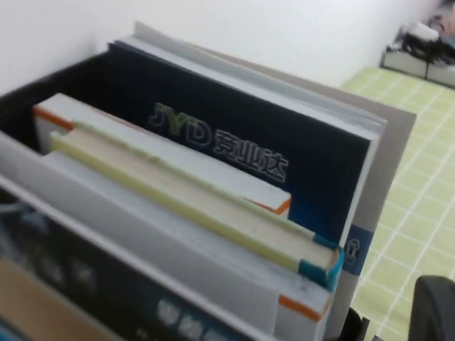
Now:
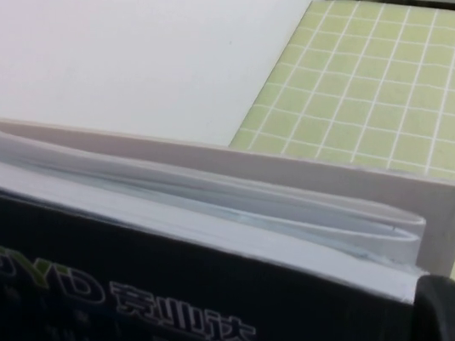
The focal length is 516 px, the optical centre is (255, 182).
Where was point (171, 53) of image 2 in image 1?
[253, 59]
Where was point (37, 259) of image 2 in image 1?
[180, 113]
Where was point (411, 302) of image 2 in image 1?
[368, 140]
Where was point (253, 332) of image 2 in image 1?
[286, 164]
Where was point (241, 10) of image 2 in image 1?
[309, 49]
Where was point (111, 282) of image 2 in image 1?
[218, 130]
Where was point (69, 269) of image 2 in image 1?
[196, 121]
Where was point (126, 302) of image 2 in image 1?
[221, 144]
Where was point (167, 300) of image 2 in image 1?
[245, 142]
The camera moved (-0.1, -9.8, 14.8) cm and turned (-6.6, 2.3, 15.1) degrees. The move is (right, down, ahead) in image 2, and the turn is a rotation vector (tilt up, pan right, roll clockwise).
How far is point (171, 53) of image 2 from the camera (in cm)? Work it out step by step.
Match in image 1: (253, 59)
Lens distortion: small
With the camera's turn undone = (253, 59) rotated by (6.6, -2.3, -15.1) degrees = (191, 2)
Disparity in y = 2 - 53 = -51 px
Pixels from centre = 2 - 182 = -180 px
Depth = (focal length * move down - pixels from centre * move ahead) / disparity = (516 * (-9.8) - (-180) * 14.8) / (-51) = (-5056.8 - (-2664)) / (-51) = -2392.8 / (-51) = 46.9 cm
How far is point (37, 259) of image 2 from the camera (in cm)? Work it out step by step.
Match in image 1: (180, 113)
Lens distortion: small
With the camera's turn undone = (180, 113) rotated by (6.6, -2.3, -15.1) degrees = (133, 77)
Disparity in y = 77 - 259 = -182 px
Pixels from centre = 77 - 182 = -105 px
Depth = (focal length * move down - pixels from centre * move ahead) / disparity = (516 * (-9.8) - (-105) * 14.8) / (-182) = (-5056.8 - (-1554)) / (-182) = -3502.8 / (-182) = 19.2 cm
